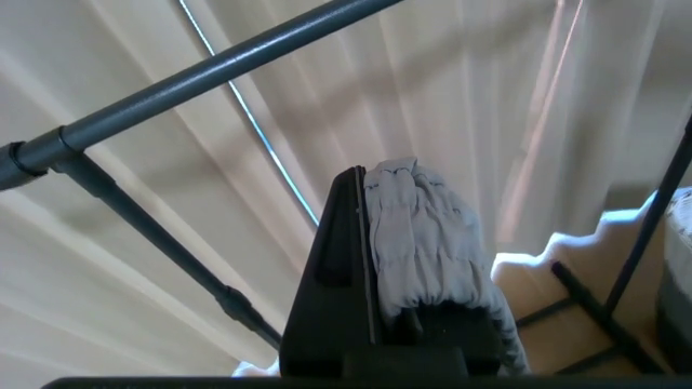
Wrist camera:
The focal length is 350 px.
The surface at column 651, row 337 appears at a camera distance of 37.1 inches.
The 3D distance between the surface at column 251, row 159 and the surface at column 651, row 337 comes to 44.6 inches.
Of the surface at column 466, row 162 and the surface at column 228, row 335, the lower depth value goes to the surface at column 466, row 162.
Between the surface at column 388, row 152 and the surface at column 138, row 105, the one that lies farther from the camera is the surface at column 388, row 152.
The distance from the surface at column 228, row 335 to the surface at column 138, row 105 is 36.7 inches.
